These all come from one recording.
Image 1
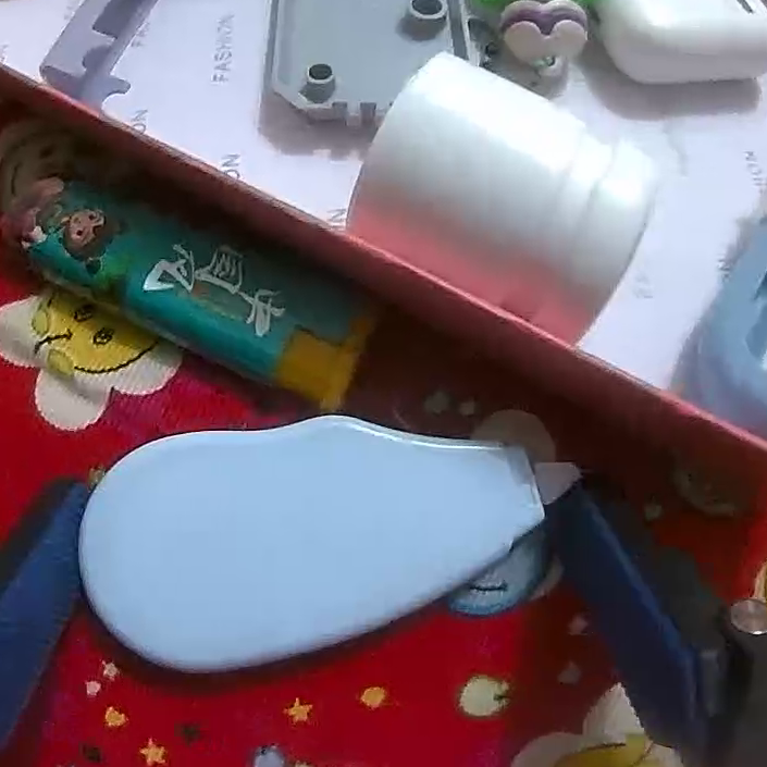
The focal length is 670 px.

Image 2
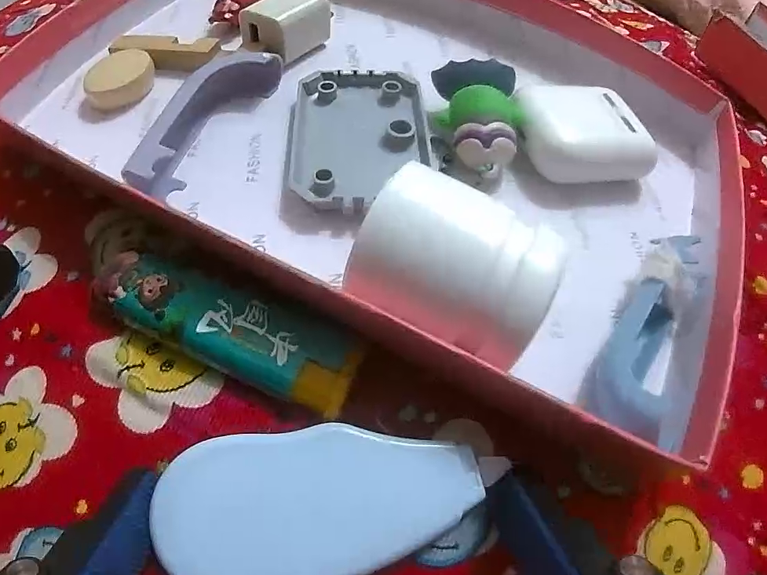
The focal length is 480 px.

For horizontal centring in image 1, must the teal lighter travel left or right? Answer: right
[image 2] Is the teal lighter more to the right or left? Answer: left
